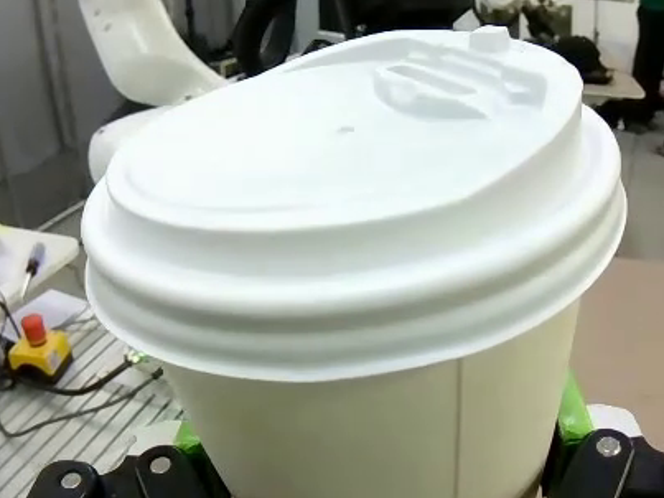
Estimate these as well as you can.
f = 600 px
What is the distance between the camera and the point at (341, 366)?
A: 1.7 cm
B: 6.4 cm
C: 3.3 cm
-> B: 6.4 cm
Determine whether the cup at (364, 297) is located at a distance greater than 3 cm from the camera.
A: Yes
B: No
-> A: Yes
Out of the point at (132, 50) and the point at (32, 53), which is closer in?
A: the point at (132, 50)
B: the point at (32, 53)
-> A: the point at (132, 50)
